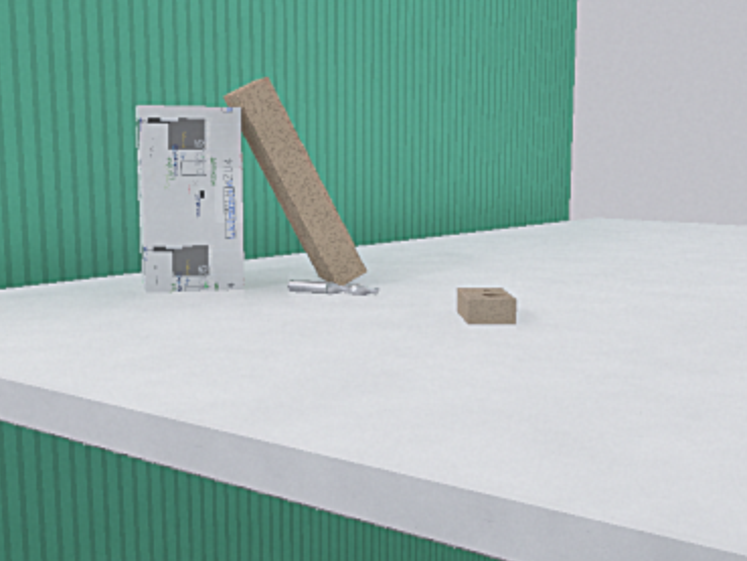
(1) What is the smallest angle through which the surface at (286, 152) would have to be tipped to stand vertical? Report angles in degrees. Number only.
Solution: 0
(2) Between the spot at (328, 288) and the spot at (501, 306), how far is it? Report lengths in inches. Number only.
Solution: 8
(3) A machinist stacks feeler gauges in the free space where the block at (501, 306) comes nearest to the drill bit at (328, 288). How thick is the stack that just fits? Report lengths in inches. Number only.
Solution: 4
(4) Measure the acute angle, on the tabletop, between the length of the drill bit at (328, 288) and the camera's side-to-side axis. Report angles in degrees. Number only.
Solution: 22
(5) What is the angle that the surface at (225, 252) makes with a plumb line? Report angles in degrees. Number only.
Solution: 0
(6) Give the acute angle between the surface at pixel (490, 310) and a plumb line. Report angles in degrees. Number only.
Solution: 0
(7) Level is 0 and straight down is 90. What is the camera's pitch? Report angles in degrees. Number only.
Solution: 8
